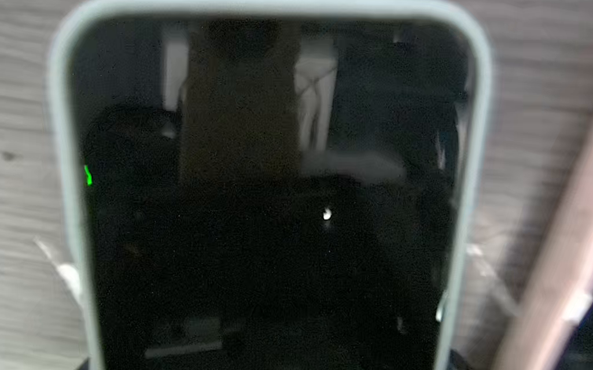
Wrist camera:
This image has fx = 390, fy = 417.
How far away does the spot at pixel (591,89) sit from the point where this was shot?
Answer:
About 71 mm.
Not the pixel distance, the real one: how far is the spot at pixel (563,178) from the spot at pixel (21,257)?
Answer:
Around 127 mm, point to point.
I wonder if the spot at pixel (21,257) is further away from the camera than the spot at pixel (504,113). (Y/N)
Answer:
Y.
Judging from the image, how far is the spot at pixel (581,221) from the spot at pixel (504,113)?
Answer:
Around 26 mm.
